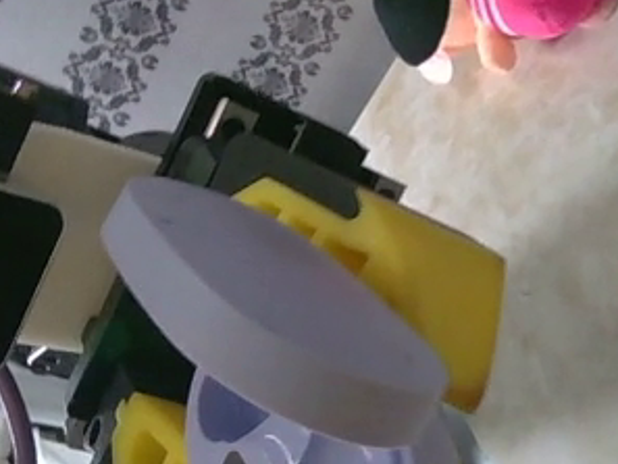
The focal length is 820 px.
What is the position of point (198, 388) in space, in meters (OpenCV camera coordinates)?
(-0.020, 0.028, 0.149)

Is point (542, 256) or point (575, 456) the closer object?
point (575, 456)

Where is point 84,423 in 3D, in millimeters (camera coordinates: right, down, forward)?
(-51, 44, 191)

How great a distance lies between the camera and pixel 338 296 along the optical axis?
10.9cm

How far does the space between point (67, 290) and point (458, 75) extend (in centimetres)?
45.4

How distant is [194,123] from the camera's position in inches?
7.71

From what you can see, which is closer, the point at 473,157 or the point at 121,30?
the point at 473,157

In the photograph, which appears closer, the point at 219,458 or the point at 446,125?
the point at 219,458

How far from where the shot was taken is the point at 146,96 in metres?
0.730

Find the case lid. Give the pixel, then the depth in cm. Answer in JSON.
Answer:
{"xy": [271, 306], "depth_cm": 9.5}

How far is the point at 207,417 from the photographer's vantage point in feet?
0.482

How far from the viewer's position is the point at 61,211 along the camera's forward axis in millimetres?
189

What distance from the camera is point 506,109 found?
0.537 m

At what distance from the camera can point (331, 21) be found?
2.388 ft

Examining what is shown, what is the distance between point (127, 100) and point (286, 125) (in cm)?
56.2

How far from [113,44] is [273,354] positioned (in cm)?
65.6

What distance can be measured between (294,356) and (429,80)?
51.3 cm

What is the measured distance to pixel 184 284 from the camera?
0.310 feet
